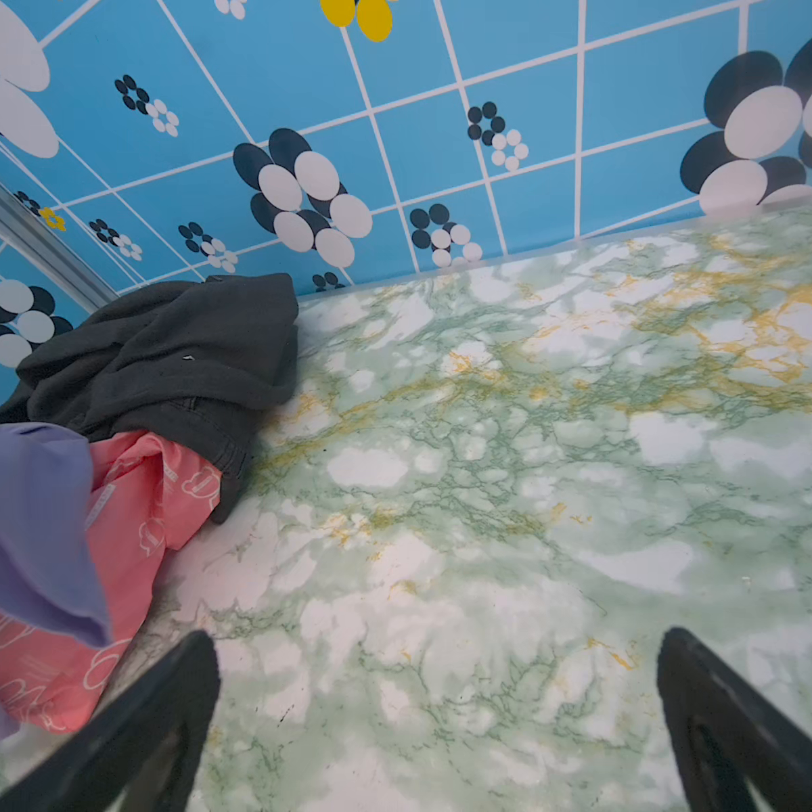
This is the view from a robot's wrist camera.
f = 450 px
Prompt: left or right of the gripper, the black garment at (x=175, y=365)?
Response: Left

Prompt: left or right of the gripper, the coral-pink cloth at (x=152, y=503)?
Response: Left

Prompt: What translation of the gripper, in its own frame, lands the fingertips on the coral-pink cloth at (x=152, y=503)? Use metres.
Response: 0.247 metres to the left, 0.176 metres down, 0.260 metres forward

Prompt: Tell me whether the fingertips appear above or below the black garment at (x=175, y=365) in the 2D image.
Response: Below

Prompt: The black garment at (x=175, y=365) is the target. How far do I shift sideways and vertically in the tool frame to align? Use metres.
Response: 0.242 metres to the left, 0.084 metres down

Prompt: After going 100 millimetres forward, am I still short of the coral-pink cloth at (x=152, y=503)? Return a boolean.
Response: True

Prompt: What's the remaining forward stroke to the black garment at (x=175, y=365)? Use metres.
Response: Roughly 0.339 metres

